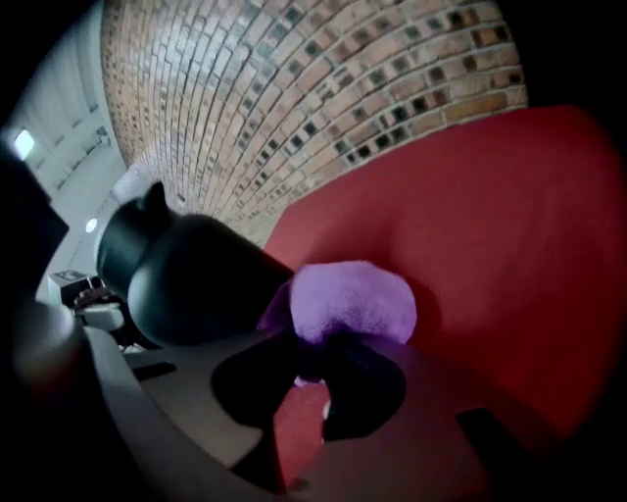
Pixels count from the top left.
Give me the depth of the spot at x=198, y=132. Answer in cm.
53.8cm
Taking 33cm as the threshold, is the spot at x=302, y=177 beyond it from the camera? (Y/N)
Y
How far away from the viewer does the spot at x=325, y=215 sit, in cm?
29.1cm
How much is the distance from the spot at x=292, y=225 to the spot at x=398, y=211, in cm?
26.9cm
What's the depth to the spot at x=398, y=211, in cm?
17.0cm
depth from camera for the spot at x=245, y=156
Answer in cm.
63.4cm
